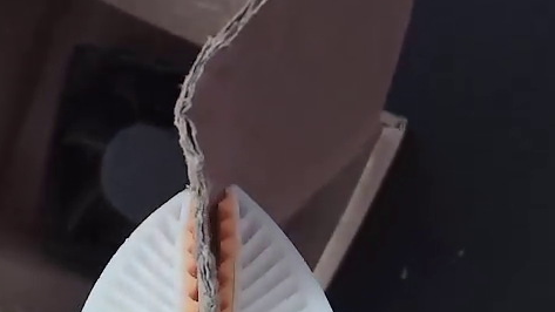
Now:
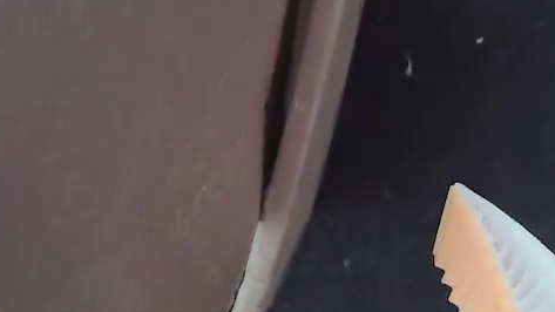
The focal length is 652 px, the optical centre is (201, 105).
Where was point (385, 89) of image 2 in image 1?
[383, 289]
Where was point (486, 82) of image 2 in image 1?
[461, 285]
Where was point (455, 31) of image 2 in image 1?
[442, 247]
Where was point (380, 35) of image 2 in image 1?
[384, 250]
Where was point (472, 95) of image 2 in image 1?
[449, 294]
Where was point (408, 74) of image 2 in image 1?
[402, 279]
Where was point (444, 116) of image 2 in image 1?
[426, 309]
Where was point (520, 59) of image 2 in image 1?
[490, 267]
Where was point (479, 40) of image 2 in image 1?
[459, 254]
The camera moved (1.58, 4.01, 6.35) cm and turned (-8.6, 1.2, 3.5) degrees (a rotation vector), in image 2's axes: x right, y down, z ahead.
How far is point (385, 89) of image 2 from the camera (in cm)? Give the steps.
In image 1: (383, 289)
Lens distortion: too large to triangulate
Depth by eye ≈ 20.7 cm
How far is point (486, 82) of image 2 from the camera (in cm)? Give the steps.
In image 1: (461, 285)
Lens distortion: too large to triangulate
Depth by eye ≈ 19.6 cm
